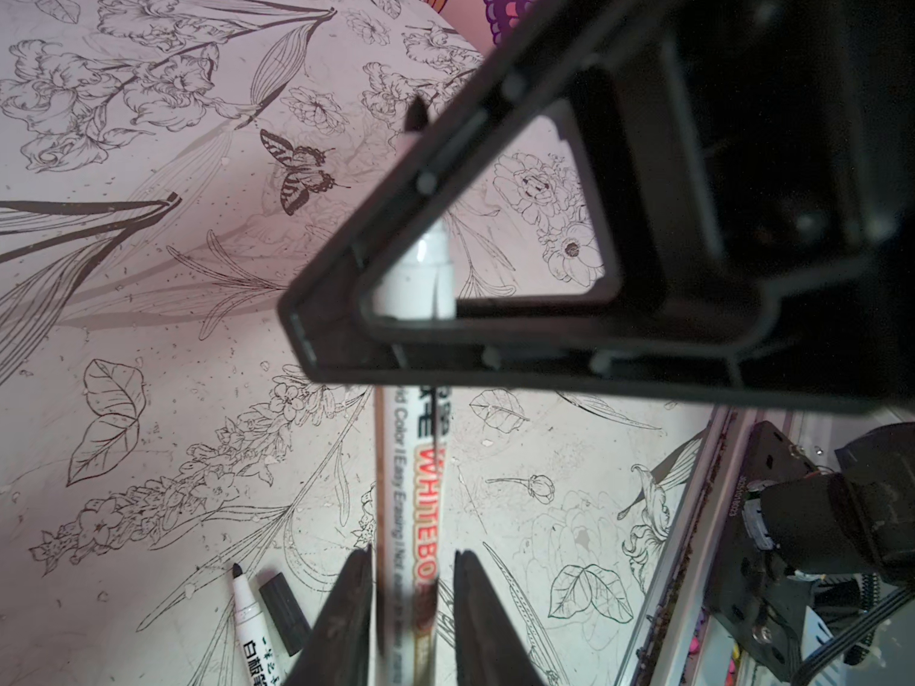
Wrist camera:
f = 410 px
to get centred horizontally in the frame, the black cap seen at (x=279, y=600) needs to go right.
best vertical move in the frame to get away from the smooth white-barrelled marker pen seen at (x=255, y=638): up
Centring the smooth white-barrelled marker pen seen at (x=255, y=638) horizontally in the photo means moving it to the right.
